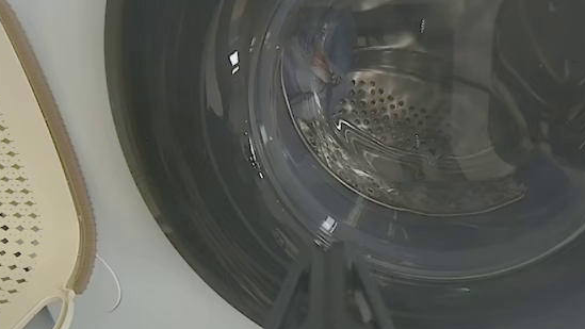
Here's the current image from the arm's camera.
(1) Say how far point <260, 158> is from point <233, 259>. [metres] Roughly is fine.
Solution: The distance is about 0.08 metres.
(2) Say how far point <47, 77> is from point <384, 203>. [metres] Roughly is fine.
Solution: The distance is about 0.30 metres.
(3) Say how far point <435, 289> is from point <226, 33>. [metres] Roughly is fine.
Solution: The distance is about 0.25 metres.
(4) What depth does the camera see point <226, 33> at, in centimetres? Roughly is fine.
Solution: Roughly 35 centimetres.
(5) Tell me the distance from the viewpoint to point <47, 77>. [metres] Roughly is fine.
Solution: 0.43 metres.
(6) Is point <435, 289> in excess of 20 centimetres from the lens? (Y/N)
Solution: Y.
